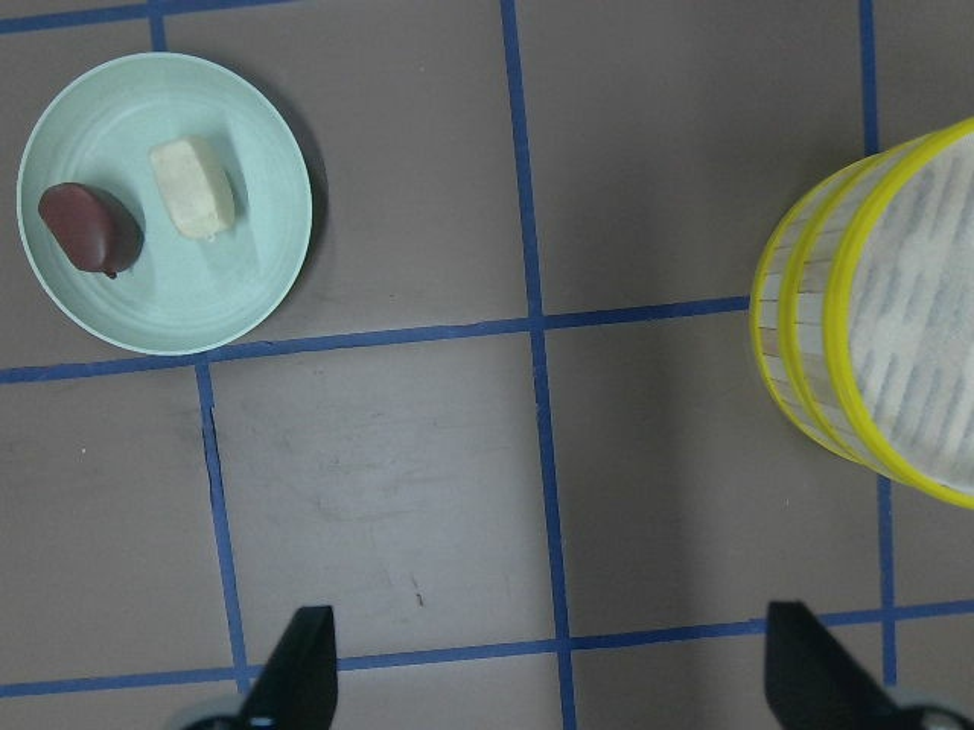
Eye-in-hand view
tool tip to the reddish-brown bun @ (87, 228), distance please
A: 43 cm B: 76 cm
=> A
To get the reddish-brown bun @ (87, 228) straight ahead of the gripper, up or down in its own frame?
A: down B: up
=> B
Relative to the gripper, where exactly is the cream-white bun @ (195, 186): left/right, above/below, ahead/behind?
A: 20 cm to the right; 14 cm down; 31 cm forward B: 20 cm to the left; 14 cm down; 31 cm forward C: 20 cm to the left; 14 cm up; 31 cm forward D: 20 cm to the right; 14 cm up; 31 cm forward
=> C
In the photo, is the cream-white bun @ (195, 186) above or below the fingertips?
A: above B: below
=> A
